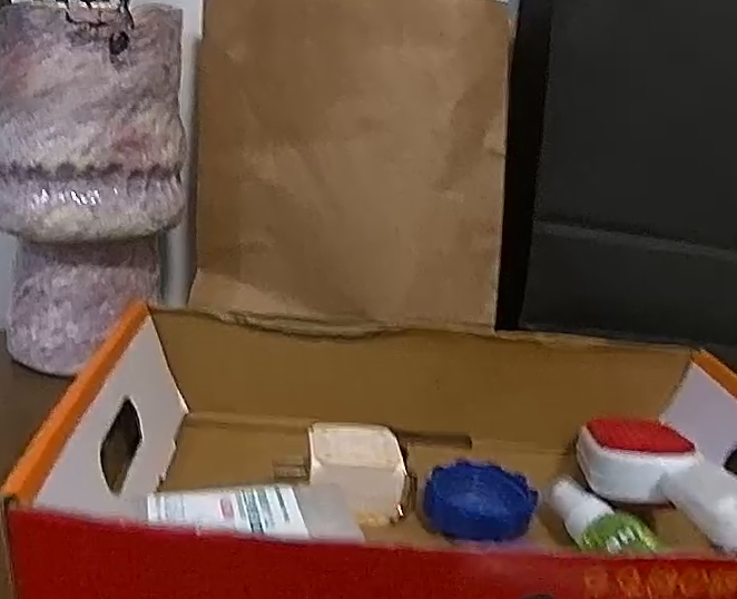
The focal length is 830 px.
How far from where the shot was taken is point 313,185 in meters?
0.533

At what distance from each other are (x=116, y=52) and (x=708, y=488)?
383 millimetres

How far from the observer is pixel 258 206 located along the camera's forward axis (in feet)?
1.783

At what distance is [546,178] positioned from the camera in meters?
0.493

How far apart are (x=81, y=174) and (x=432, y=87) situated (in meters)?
0.224

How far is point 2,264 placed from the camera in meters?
0.604

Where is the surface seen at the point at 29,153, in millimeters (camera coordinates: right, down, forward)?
(-197, -91, 457)

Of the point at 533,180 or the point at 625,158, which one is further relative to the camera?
the point at 533,180

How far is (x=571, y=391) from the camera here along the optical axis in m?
0.469

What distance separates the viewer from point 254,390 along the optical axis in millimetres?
458

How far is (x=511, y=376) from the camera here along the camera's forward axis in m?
0.465

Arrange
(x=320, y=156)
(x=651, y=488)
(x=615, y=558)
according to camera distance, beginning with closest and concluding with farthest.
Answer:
(x=615, y=558) → (x=651, y=488) → (x=320, y=156)

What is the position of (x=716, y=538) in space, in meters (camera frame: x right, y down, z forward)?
(0.118, 0.075, 0.251)

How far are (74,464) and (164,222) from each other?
249mm

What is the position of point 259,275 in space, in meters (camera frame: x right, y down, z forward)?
(-0.072, -0.016, 0.552)

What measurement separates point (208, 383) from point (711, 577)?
29.4 centimetres

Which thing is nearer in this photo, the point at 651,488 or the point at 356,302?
the point at 651,488

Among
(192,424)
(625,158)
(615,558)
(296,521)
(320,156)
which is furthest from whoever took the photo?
(320,156)

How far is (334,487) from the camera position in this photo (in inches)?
12.36

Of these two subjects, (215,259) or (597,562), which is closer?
(597,562)

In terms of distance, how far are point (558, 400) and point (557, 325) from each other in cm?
6.0

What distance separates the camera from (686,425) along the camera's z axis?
1.480 ft

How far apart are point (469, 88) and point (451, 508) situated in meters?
0.281
